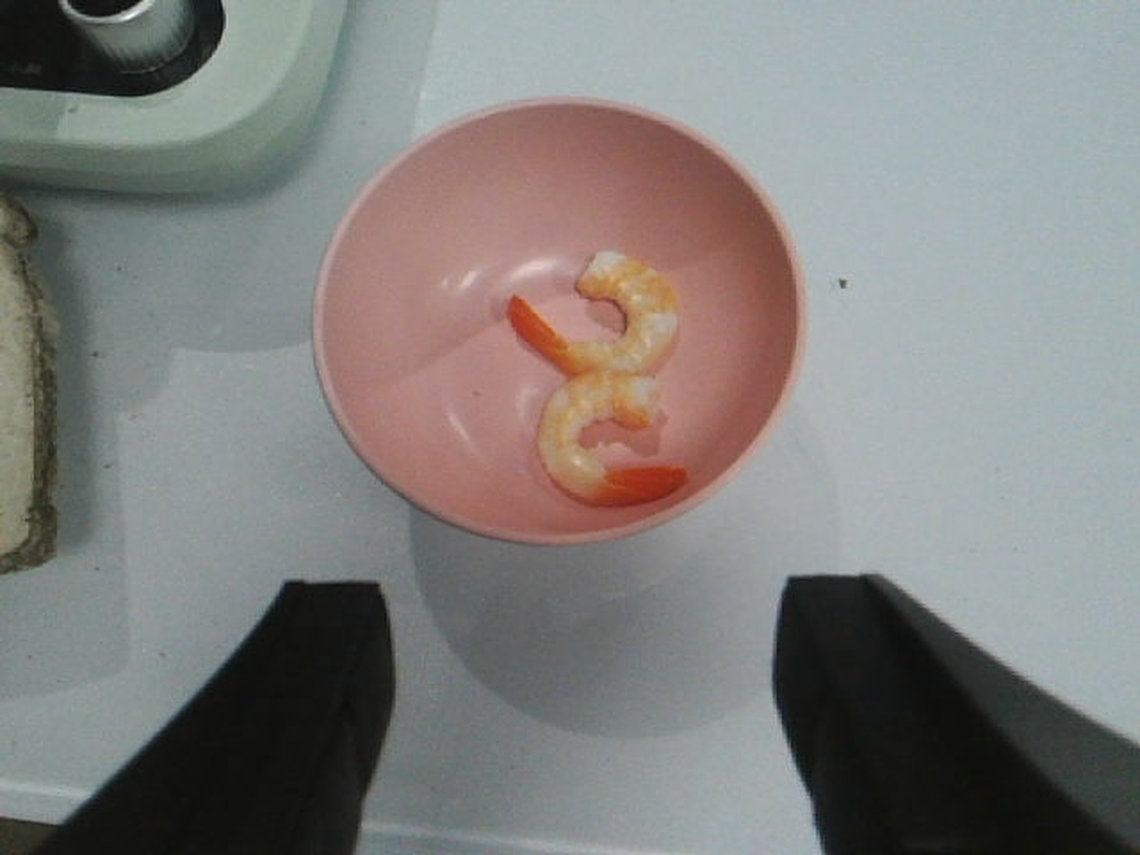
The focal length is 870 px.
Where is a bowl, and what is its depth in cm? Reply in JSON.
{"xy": [496, 205], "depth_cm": 28.1}
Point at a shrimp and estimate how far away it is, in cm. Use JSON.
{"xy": [595, 396], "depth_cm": 27.5}
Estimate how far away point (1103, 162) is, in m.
0.32
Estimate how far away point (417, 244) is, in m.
0.27
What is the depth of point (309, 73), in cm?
28.2
